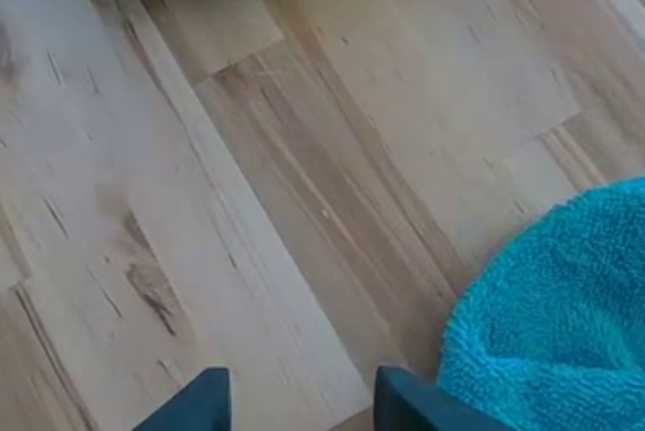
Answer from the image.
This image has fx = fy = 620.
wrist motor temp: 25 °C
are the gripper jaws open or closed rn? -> open
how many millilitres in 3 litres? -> 3 litres is 3000 millilitres.
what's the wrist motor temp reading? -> The wrist motor temperature reads 25 °C.
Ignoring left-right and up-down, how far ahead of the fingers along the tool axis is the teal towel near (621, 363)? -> 8.7 centimeters
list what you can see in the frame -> A bright blue fuzzy cloth on a wood-look floor, with two dark gripper fingertips at the bottom edge.
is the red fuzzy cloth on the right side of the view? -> There's a fuzzy cloth on the right, but it's bright blue, not red.
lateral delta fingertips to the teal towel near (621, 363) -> right: 11.2 centimeters
